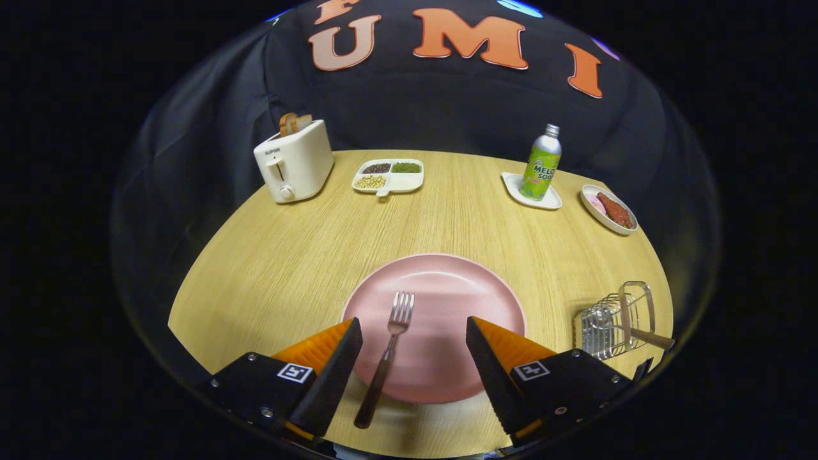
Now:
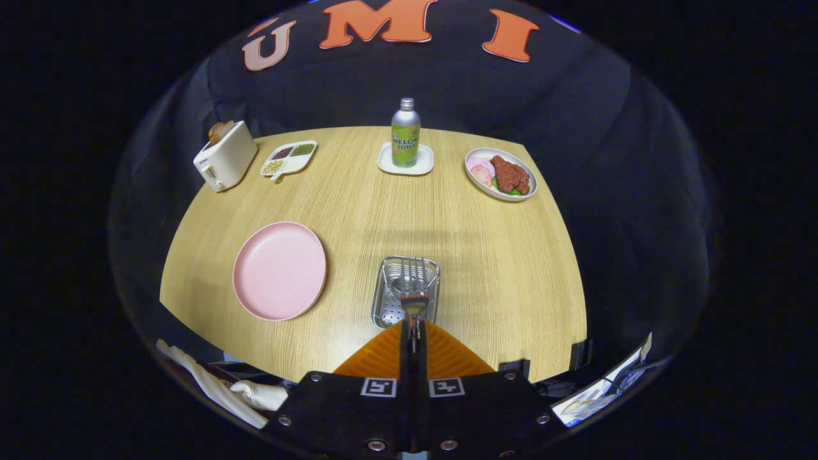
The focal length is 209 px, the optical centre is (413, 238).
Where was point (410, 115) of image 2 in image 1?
[556, 142]
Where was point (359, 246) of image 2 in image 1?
[535, 287]
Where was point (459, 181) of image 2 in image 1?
[583, 216]
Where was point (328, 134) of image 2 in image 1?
[425, 156]
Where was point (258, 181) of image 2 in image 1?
[347, 197]
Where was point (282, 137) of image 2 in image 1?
[362, 153]
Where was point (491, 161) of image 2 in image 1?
[597, 197]
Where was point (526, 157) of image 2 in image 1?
[610, 193]
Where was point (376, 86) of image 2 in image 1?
[475, 111]
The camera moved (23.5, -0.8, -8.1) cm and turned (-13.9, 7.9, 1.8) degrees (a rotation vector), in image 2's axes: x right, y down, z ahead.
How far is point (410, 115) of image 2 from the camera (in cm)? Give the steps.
Match in image 1: (556, 142)
Lens distortion: too large to triangulate
Depth: about 34.9 cm
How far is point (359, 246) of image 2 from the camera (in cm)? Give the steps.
Match in image 1: (535, 287)
Lens distortion: too large to triangulate
Depth: about 36.8 cm
